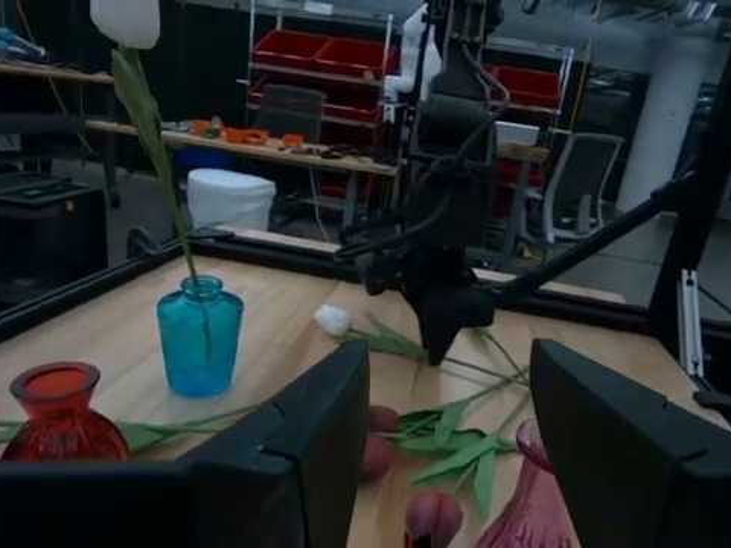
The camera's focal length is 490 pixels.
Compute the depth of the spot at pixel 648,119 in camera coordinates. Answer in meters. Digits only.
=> 4.361
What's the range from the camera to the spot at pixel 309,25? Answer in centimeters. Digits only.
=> 377.1
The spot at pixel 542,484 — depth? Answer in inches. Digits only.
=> 7.3
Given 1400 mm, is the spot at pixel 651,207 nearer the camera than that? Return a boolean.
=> true
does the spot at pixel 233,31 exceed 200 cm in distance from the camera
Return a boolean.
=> true
